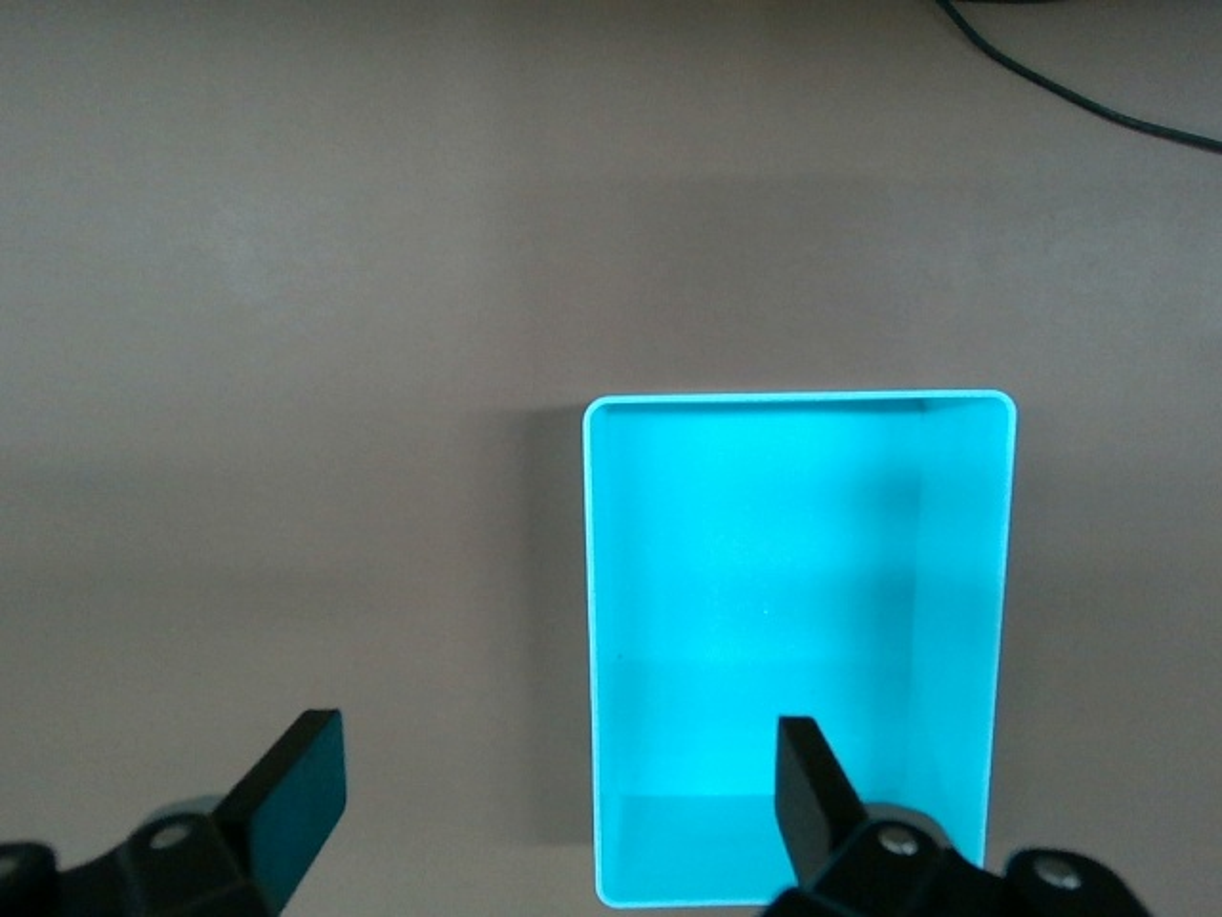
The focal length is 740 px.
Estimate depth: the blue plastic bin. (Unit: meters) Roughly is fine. 0.52 m
